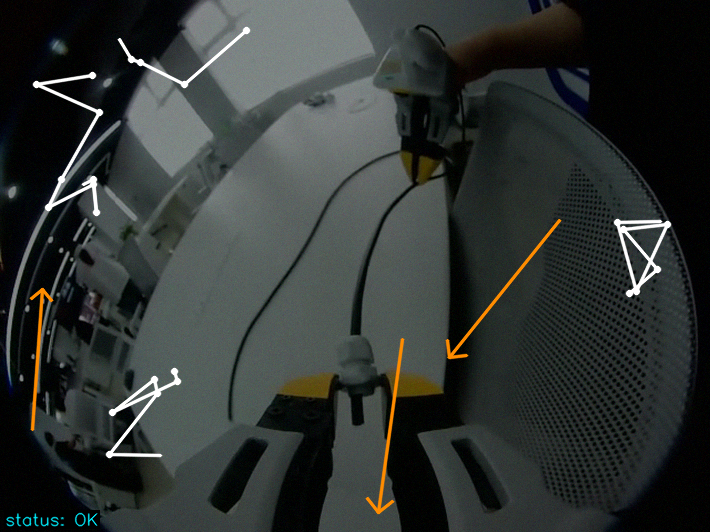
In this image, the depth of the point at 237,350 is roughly 384 mm.
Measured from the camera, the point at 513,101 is 156 mm away.
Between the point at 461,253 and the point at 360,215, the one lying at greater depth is the point at 360,215.
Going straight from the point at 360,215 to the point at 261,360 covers 324 mm.
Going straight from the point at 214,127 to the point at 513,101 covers 3065 mm.
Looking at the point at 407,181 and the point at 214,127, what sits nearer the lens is the point at 407,181.
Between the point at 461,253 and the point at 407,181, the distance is 215 mm.
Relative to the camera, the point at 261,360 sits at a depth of 353 mm.
